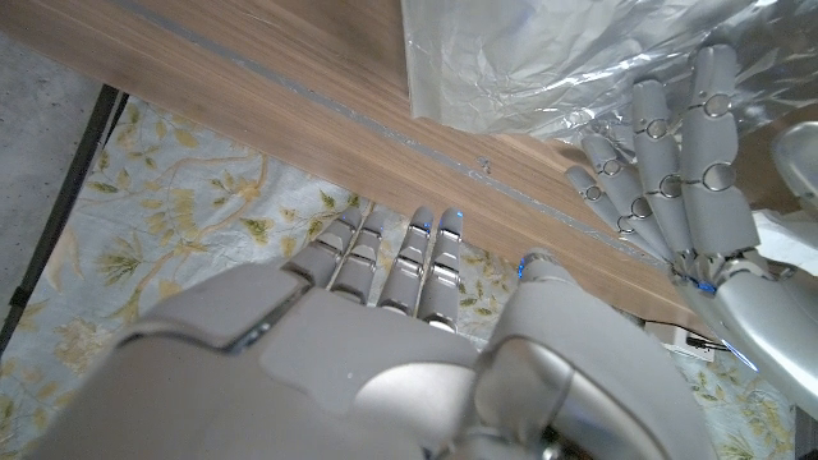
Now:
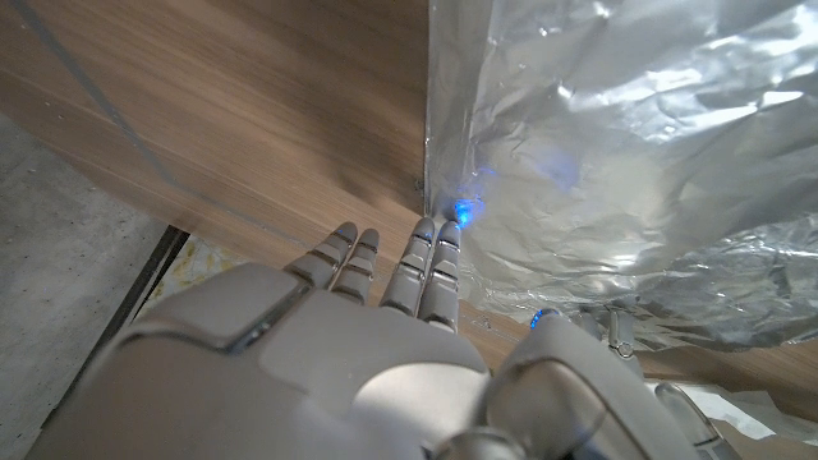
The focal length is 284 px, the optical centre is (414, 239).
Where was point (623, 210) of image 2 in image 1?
out of view
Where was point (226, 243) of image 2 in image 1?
[172, 100]
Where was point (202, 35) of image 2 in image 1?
out of view
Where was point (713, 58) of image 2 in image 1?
out of view
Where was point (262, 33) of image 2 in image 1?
out of view
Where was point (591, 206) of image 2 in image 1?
out of view
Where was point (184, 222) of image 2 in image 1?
[112, 71]
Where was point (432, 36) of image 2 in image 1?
out of view
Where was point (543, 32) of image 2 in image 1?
out of view
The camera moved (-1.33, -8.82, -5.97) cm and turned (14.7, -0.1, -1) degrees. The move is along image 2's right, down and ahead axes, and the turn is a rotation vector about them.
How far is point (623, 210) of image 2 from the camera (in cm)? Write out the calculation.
Match in image 1: out of view, so can't triangulate
Estimated depth: about 13.8 cm
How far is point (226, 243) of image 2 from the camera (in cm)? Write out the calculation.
Match in image 1: (172, 100)
Lens distortion: small, but non-square pixels can throw off triangulation
Estimated depth: about 50.7 cm
